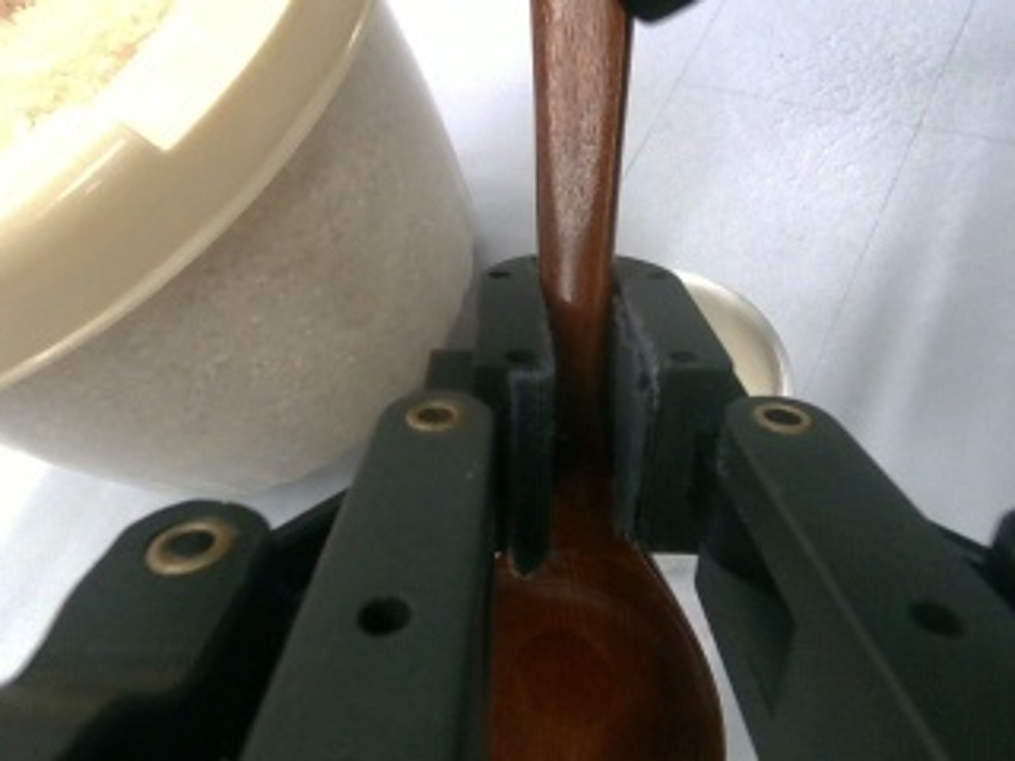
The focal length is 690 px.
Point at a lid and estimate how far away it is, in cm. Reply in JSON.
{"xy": [30, 252], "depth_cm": 11.0}
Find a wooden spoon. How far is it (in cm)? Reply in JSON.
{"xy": [601, 673], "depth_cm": 9.6}
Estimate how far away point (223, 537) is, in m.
0.066
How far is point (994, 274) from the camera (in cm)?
21.4
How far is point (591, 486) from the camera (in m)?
0.104
